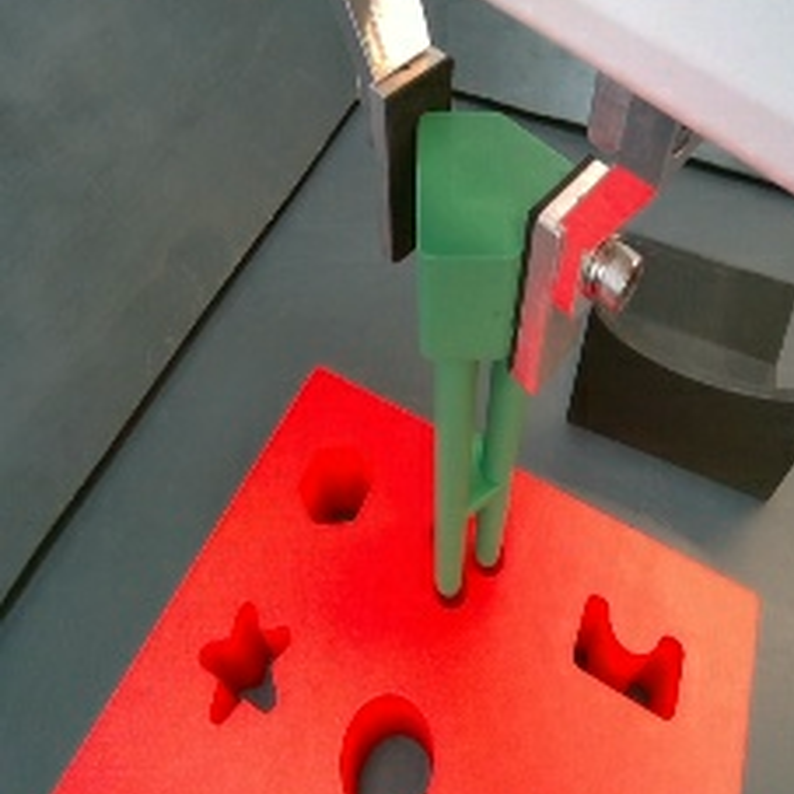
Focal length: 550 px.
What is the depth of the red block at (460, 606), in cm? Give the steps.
Actual span ≈ 25.1 cm
Edge pixels: (169, 606), (757, 606)
Apparent span = 757 − 169 = 588 px
Distance = focal length × actual span ÷ apparent span = 550 × 25.1 ÷ 588 = 23.5 cm
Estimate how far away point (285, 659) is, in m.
0.22
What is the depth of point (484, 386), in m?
0.35
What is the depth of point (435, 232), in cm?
12.5
